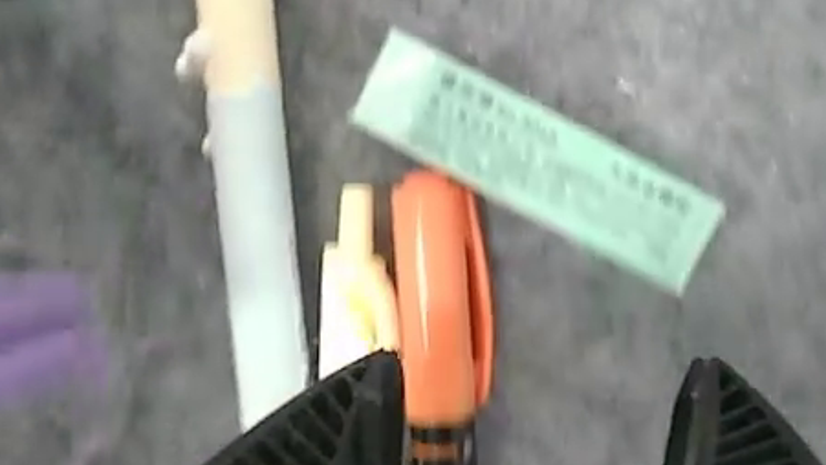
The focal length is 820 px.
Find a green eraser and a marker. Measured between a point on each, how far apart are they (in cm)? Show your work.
Green eraser: pixel (532, 160), depth ≈ 13.0 cm
Marker: pixel (442, 264), depth ≈ 13.8 cm
Gap in the image plane ≈ 2.2 cm
Depth gap = 13.8 − 13.0 = 0.8 cm
Straight-line distance = √(gap in the image plane² + depth gap²) = √(2.2² + 0.8²) = 2.3 cm
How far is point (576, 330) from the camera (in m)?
0.148
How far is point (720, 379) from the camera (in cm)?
12.0
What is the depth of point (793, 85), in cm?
14.8
